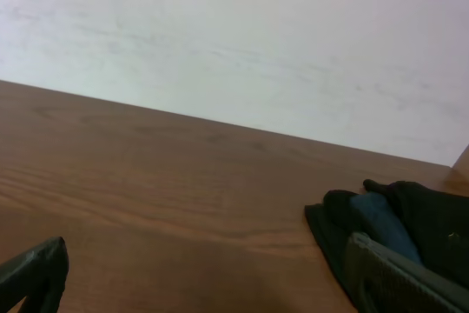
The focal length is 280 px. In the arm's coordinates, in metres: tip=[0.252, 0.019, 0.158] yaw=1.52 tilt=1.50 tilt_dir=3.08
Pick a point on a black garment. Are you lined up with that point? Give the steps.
Black garment: at (440, 216)
Going straight down, the gripper lands: below the picture
Error right in the picture ≈ 0.337 m
Error up in the picture ≈ 0.225 m
Picture right, in the arm's axes = (cos(yaw), sin(yaw)) = (cos(1.52), sin(1.52)) = (0.051, 0.999)
Picture up, in the arm's axes = (-sin(yaw), cos(yaw)) = (-0.999, 0.051)
Move = error right · picture right + error up · picture up = 0.337 · (0.051, 0.999) + 0.225 · (-0.999, 0.051) = (-0.208, 0.348) m
Goal = tip + move = (0.252, 0.019) + (-0.208, 0.348) = (0.044, 0.367) m
Distance to move = √((-0.208)² + 0.348²) = 0.405 m
Lined up (within 0.02 m)? 0.405 ≥ 0.02, so no
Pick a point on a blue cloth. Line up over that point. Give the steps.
Blue cloth: at (371, 205)
Going straight down, the gripper lands: below the picture
Error right in the picture ≈ 0.257 m
Error up in the picture ≈ 0.248 m
Picture right, in the arm's axes = (cos(yaw), sin(yaw)) = (cos(1.52), sin(1.52)) = (0.051, 0.999)
Picture up, in the arm's axes = (-sin(yaw), cos(yaw)) = (-0.999, 0.051)
Move = error right · picture right + error up · picture up = 0.257 · (0.051, 0.999) + 0.248 · (-0.999, 0.051) = (-0.235, 0.269) m
Goal = tip + move = (0.252, 0.019) + (-0.235, 0.269) = (0.017, 0.288) m
Distance to move = √((-0.235)² + 0.269²) = 0.357 m
Lined up before moving (within 0.02 m)? 0.357 ≥ 0.02, so no
